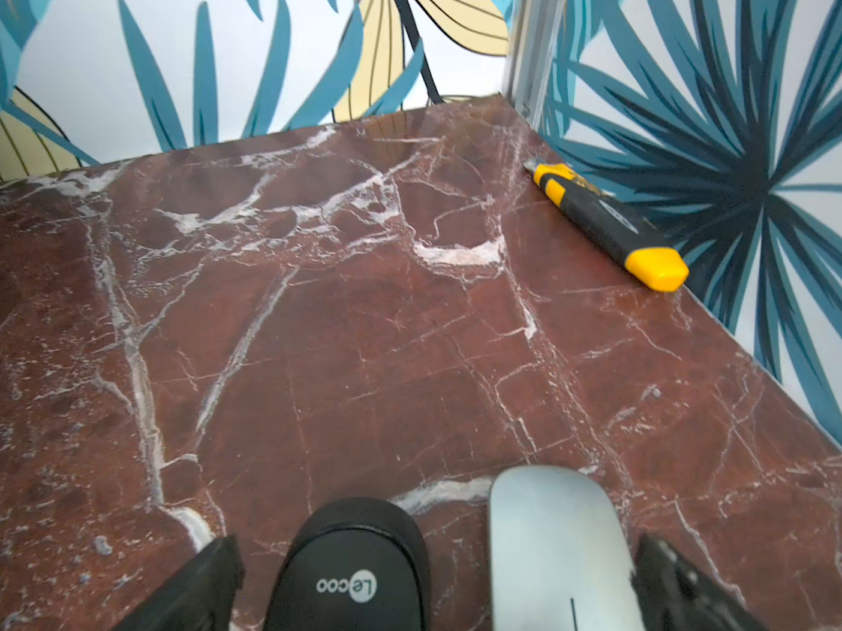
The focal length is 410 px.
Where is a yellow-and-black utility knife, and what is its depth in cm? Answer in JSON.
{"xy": [609, 222], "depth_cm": 27.8}
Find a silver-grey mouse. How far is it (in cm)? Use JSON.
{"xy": [559, 582], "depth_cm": 15.2}
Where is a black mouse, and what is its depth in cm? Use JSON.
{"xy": [348, 594], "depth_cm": 14.2}
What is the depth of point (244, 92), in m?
0.370
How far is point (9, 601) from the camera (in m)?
0.163
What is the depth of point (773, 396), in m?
0.227
